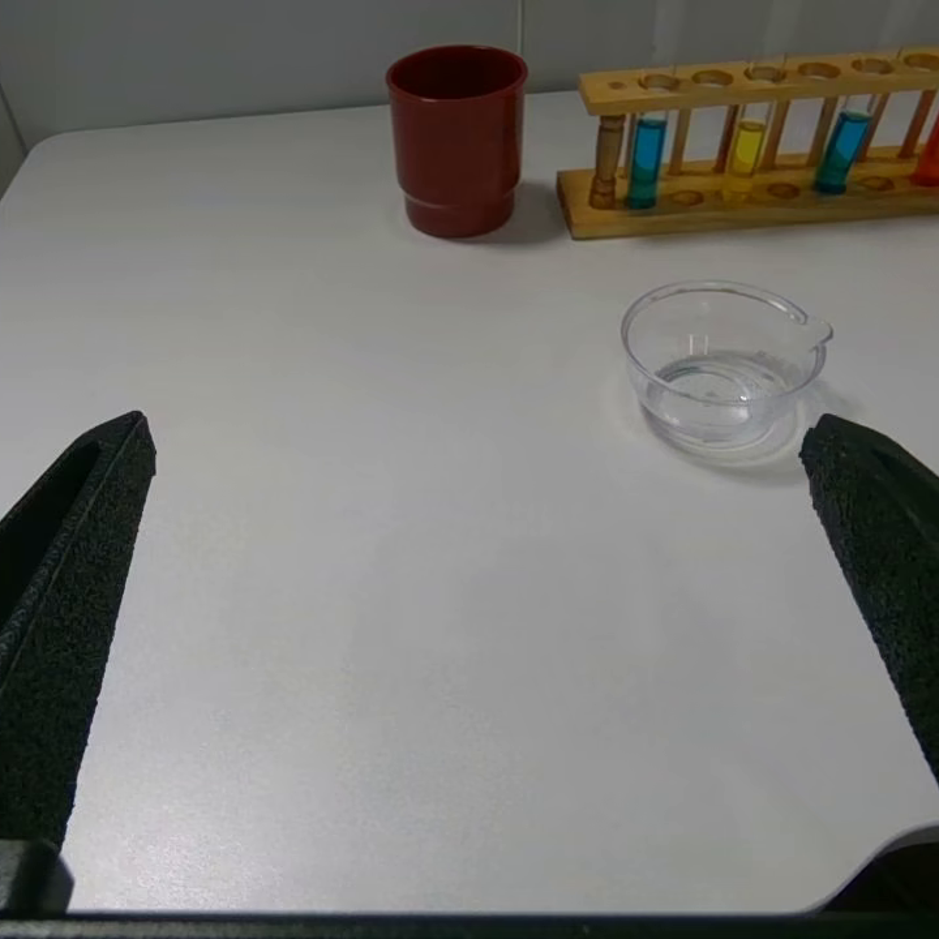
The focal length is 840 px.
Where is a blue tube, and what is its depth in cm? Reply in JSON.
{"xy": [850, 125], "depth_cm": 46.7}
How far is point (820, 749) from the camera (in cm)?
28.2
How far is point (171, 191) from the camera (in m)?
0.574
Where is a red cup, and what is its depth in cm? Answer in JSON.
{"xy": [455, 180], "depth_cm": 49.3}
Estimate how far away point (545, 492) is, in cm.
37.1
